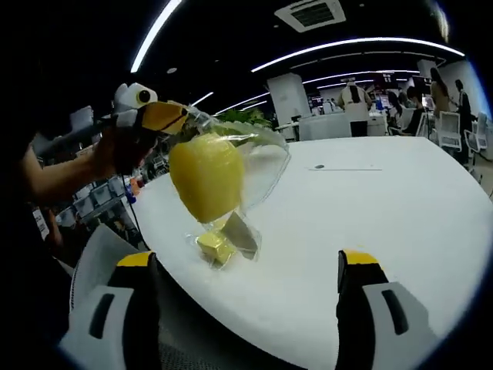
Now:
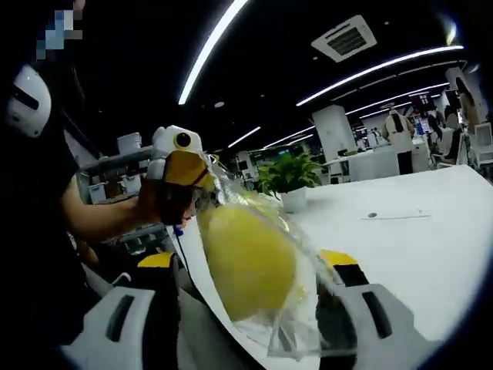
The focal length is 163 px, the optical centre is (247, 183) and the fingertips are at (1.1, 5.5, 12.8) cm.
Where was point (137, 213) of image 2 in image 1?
[93, 165]
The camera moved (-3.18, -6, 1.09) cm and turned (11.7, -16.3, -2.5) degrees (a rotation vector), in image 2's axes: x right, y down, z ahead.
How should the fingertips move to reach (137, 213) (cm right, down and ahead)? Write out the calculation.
Same point in image 1: (93, 165)
Lens distortion: too large to triangulate
Depth by eye: about 22.5 cm
Right of the camera: about -18.5 cm
Down from the camera: about 5.1 cm
From the fingertips = (right, down, depth) - fingertips = (-18.5, 5.1, 22.5) - (1.1, 5.5, 12.8) = (-19.6, -0.4, 9.7) cm
If I closed now, would that point be between the fingertips? no
